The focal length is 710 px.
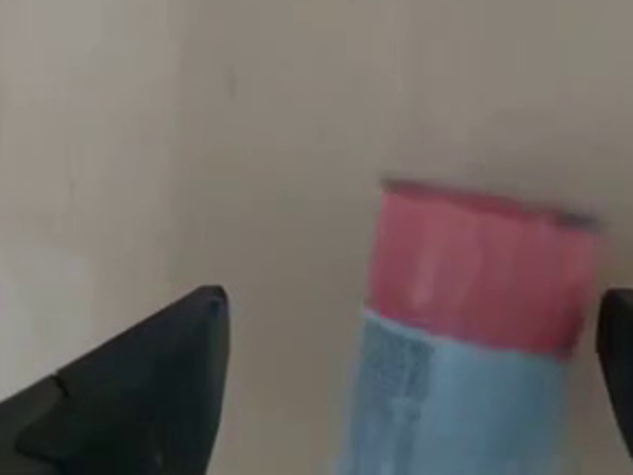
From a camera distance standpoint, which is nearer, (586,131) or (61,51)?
(586,131)

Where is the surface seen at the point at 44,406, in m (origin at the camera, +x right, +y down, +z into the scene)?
(-0.027, 0.017, 0.072)

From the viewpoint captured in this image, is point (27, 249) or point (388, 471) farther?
point (27, 249)

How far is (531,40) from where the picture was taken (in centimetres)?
11.9

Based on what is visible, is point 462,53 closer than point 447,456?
No

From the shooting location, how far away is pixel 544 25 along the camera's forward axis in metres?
0.119

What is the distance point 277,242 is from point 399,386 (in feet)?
0.152

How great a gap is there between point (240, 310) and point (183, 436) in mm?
52

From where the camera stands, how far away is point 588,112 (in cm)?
11.7

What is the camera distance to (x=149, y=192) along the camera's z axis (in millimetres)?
144

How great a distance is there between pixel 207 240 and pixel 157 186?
0.051 feet

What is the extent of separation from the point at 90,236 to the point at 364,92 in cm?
6.5

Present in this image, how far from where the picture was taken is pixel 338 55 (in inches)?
5.14

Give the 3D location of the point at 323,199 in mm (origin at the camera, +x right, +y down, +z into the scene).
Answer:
(1, -7, 132)

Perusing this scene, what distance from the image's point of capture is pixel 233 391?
0.139 m

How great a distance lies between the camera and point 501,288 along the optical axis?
0.091 m

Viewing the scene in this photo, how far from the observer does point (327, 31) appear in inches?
5.16

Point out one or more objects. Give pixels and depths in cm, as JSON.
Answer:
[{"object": "pink bottle", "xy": [460, 406], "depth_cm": 9.3}]
